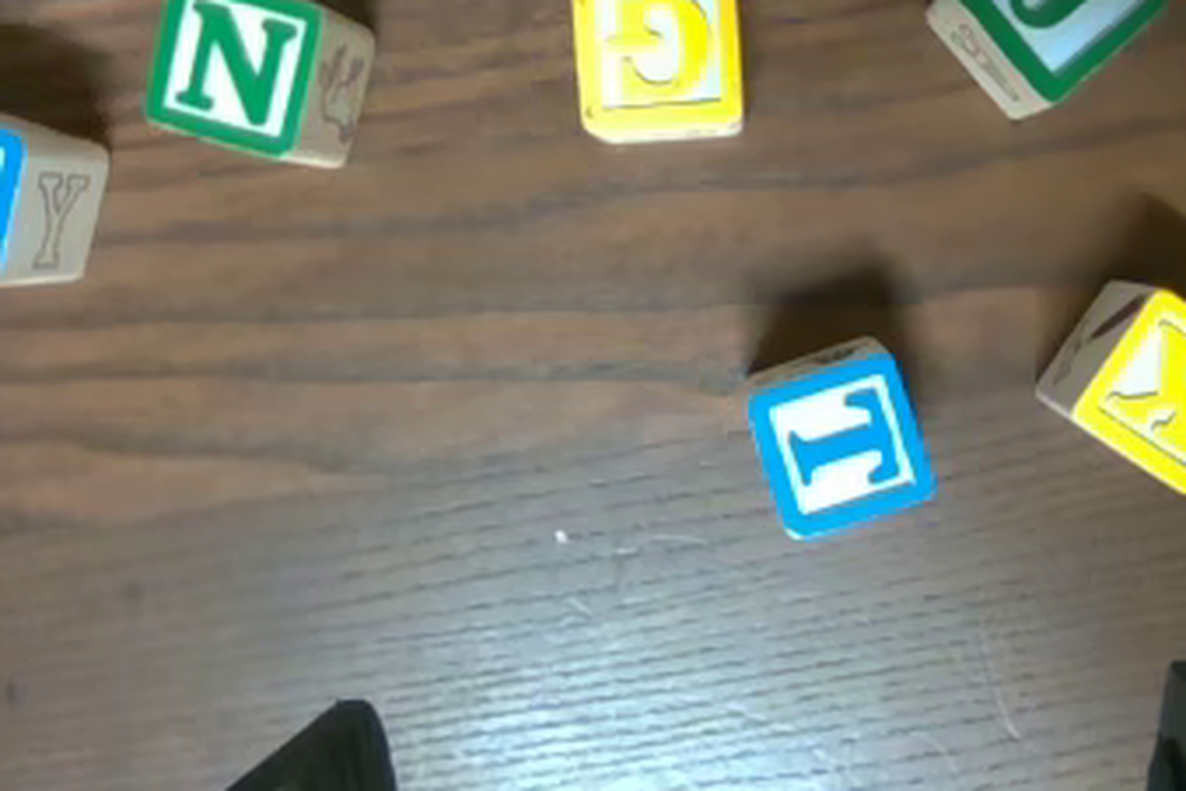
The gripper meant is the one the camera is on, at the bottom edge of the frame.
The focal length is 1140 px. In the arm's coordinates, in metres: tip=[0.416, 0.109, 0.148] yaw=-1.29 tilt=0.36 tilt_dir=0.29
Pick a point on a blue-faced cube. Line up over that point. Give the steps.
Blue-faced cube: at (830, 404)
Spot straight below the gripper: (751, 480)
Gap right in the image ~ 0.015 m
Gap up in the image ~ 0.020 m
Image right, in the arm's axes = (cos(yaw), sin(yaw)) = (cos(-1.29), sin(-1.29)) = (0.277, -0.961)
Image up, in the arm's axes = (-sin(yaw), cos(yaw)) = (0.961, 0.277)
Move = gap right * image right + gap up * image up = 0.015 * (0.277, -0.961) + 0.020 * (0.961, 0.277) = (0.023, -0.009) m
New position = tip + move = (0.416, 0.109) + (0.023, -0.009) = (0.439, 0.100) m
Length of the move = sqrt(0.023**2 + (-0.009)**2) = 0.025 m
Lined up to begin with (within 0.02 m)? 0.025 >= 0.02, so no
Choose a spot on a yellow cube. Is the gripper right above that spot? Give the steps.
Yellow cube: at (659, 8)
Spot straight below the gripper: (751, 480)
Gap right in the image ~ -0.017 m
Gap up in the image ~ 0.093 m
Image right, in the arm's axes = (cos(yaw), sin(yaw)) = (cos(-1.29), sin(-1.29)) = (0.277, -0.961)
Image up, in the arm's axes = (-sin(yaw), cos(yaw)) = (0.961, 0.277)
Move = gap right * image right + gap up * image up = -0.017 * (0.277, -0.961) + 0.093 * (0.961, 0.277) = (0.085, 0.042) m
New position = tip + move = (0.416, 0.109) + (0.085, 0.042) = (0.501, 0.151) m
Length of the move = sqrt(0.085**2 + 0.042**2) = 0.095 m
Lined up (within 0.02 m)? 0.095 >= 0.02, so no
